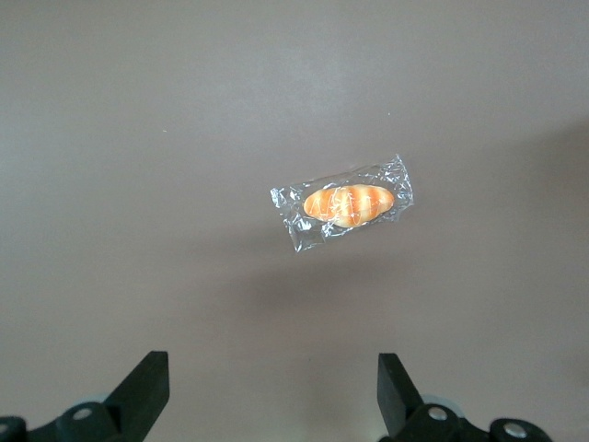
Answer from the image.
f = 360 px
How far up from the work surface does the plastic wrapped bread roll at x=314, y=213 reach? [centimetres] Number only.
3.0
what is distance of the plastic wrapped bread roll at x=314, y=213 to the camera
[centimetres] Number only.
54.6
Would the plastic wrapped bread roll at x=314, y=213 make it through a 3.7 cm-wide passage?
nope
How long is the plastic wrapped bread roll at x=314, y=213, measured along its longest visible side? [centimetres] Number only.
20.1
